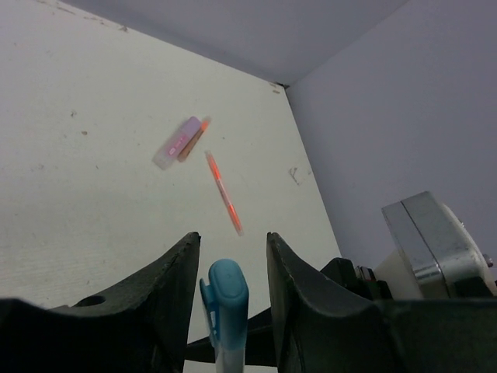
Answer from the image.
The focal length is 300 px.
What's the distance to the orange pen @ (234, 215) from the camera position? No need to be exact. -> 51 centimetres
What's the distance to the light blue cap from the camera position? No need to be exact. -> 12 centimetres
What's the distance to the stubby lilac marker from the camera position? No need to be exact. -> 44 centimetres
how much left or right till im lined up with the orange pen @ (234, 215)
No need to be exact. -> left: 2 centimetres
teleop check: sideways distance from claw to the stubby lilac marker? No need to be exact. -> left: 12 centimetres
